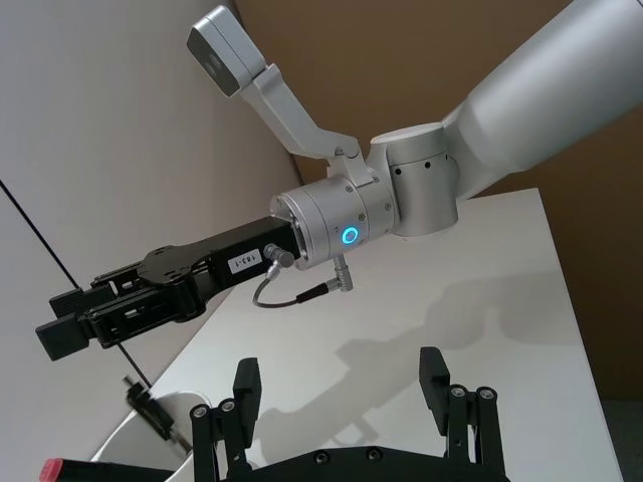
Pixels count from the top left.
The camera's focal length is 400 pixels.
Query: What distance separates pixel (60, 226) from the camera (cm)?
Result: Around 45.4 centimetres.
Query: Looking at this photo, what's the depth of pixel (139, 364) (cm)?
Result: Its depth is about 52.2 centimetres.
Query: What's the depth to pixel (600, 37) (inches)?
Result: 9.0 inches.
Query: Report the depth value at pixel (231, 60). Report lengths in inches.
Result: 9.3 inches or so.
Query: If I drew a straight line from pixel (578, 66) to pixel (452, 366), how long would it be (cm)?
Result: It comes to 29.4 centimetres.
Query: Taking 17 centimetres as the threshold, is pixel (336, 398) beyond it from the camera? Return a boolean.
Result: True
